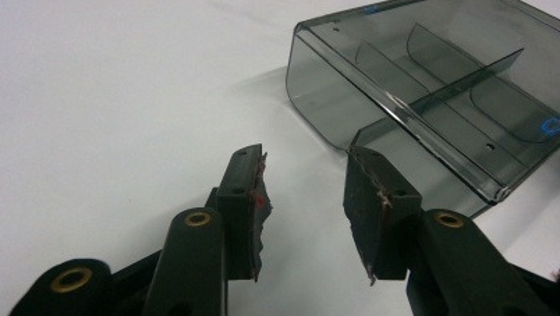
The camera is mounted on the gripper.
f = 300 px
<question>Tell me how far into the scene pixel [472, 146] sits, measured from the camera. Give it in m.</question>
<answer>That's 0.191 m.</answer>
<question>Tell me how far into the scene pixel [223, 156] sits, measured from the camera. Give it in m.</question>
<answer>That's 0.162 m.</answer>
<question>Tell me how far into the scene pixel [88, 107] sits, measured from the camera. Give it in m.</question>
<answer>That's 0.169 m.</answer>
<question>Tell me how far into the scene pixel [206, 16] sits, measured from the camera. Give it in m.</question>
<answer>That's 0.244 m.</answer>
<question>Tell me how far into the scene pixel [4, 131] sits, measured from the camera. Give it in m.</question>
<answer>That's 0.151 m.</answer>
